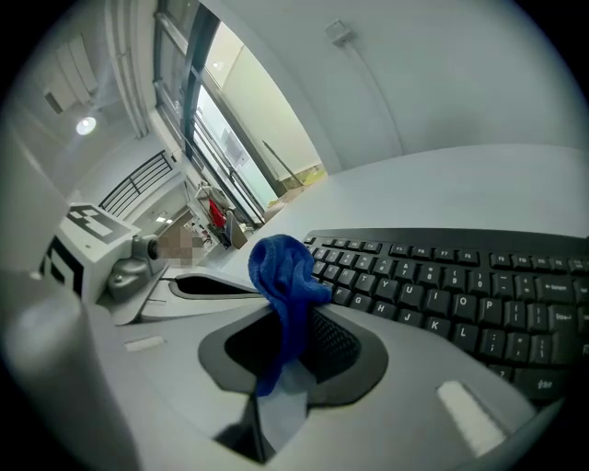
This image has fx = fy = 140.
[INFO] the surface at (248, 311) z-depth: 8 centimetres.
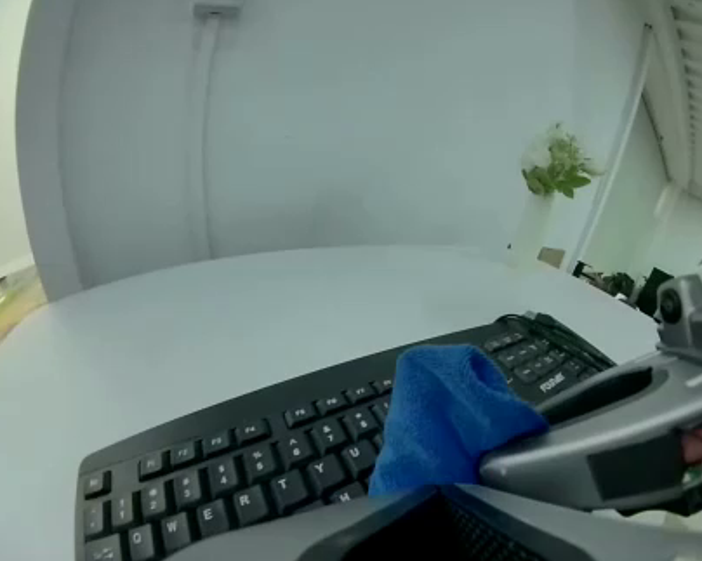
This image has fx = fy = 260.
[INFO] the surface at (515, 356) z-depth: 18 centimetres.
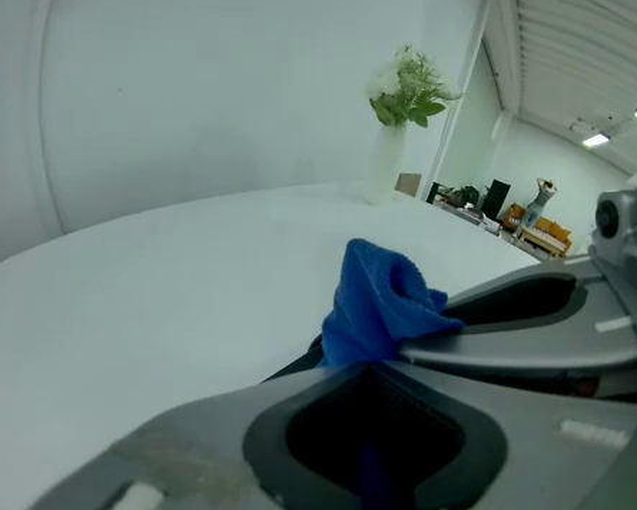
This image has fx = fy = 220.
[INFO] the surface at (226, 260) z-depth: 23 centimetres.
